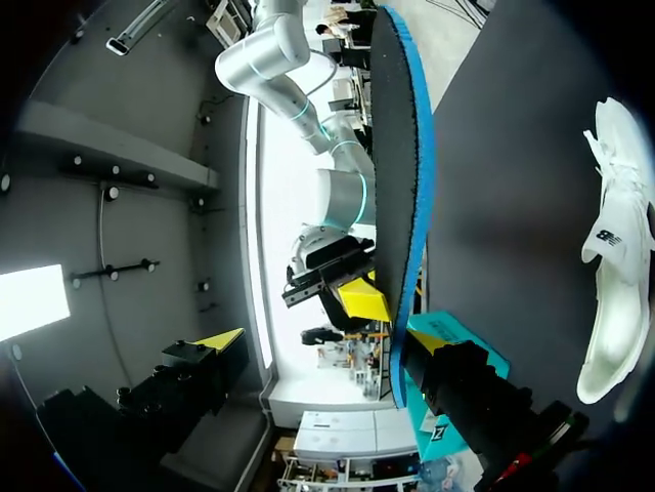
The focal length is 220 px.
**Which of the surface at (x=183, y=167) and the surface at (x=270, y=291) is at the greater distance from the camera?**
The surface at (x=270, y=291).

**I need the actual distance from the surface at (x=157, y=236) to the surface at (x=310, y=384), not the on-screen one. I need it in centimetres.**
Approximately 334 centimeters.

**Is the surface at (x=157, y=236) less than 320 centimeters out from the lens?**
Yes.

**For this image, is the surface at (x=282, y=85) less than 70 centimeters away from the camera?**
Yes.

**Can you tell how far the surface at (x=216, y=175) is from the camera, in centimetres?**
Approximately 290 centimeters.

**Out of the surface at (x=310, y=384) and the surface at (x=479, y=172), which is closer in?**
The surface at (x=479, y=172).

